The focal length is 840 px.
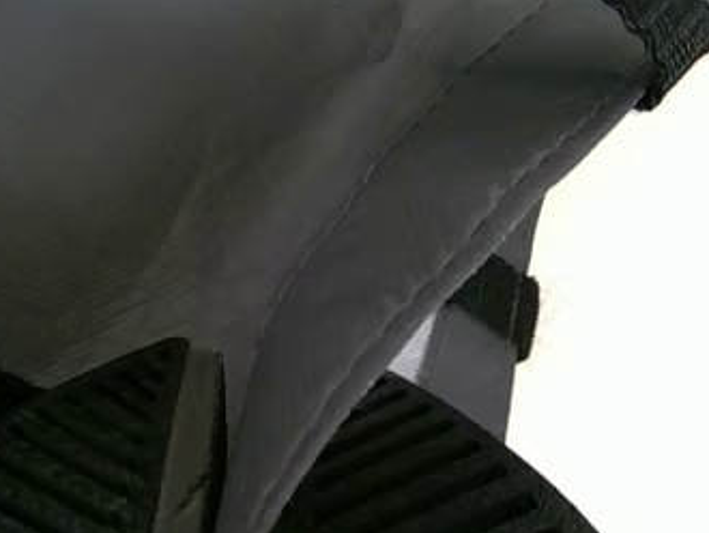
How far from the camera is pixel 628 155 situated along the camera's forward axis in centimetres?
44.1

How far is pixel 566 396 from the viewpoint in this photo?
15.39 inches

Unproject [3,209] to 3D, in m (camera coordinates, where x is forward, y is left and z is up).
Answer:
(0.192, 0.083, 0.013)

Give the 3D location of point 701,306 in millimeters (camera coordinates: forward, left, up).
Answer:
(441, -177, -21)

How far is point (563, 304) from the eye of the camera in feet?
1.320

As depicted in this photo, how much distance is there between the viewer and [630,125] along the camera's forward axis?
447 mm

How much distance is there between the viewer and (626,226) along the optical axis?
1.410 ft

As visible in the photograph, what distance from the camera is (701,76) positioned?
0.479m

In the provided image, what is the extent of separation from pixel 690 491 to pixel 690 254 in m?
0.120

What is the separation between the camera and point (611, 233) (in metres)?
0.425

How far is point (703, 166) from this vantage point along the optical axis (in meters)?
0.464

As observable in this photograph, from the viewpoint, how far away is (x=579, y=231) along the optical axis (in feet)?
1.364

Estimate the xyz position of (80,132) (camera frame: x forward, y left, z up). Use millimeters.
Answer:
(202, 67, 33)
